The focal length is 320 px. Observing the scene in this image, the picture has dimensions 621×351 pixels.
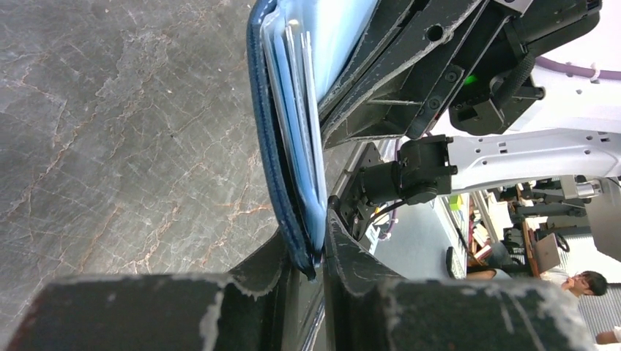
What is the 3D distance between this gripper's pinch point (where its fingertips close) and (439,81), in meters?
0.109

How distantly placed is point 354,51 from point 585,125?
29.6 centimetres

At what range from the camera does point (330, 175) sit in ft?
1.545

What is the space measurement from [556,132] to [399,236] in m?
0.313

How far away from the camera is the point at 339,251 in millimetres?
93

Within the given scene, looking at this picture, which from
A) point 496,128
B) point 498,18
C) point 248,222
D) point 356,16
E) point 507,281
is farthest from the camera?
point 248,222

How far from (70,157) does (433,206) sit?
0.769 m

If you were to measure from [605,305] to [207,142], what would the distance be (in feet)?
14.890

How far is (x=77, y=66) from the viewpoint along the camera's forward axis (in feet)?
0.754

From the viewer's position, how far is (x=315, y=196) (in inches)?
4.11

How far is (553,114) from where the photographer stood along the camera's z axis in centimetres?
29.8

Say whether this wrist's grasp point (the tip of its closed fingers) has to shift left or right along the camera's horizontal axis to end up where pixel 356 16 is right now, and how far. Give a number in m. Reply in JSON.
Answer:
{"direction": "right", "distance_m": 0.021}

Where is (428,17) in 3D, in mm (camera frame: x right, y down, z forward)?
(56, -78, 155)

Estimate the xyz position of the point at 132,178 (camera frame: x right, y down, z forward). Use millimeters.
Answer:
(-143, 1, 244)

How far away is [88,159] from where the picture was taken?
0.731 ft

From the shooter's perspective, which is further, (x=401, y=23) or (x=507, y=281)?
(x=401, y=23)

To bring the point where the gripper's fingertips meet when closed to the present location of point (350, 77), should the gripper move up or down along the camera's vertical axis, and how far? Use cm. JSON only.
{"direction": "up", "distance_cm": 6.7}

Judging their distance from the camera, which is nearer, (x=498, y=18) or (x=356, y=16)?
(x=356, y=16)

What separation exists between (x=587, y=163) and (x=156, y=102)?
472 mm

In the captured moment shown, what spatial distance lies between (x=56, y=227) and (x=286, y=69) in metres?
0.199

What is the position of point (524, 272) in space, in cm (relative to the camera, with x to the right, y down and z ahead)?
(199.2, 91.8, 298.8)

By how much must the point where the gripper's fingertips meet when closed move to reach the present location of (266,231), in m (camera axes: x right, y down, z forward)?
(-0.051, 0.041, 0.194)

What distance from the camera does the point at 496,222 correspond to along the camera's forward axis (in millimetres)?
1356

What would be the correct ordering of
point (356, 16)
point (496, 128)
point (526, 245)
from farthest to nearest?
point (526, 245) → point (496, 128) → point (356, 16)

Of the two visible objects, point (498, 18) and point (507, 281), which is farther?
point (498, 18)

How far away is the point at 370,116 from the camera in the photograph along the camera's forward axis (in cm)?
17.8

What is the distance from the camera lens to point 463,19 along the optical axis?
0.153 m
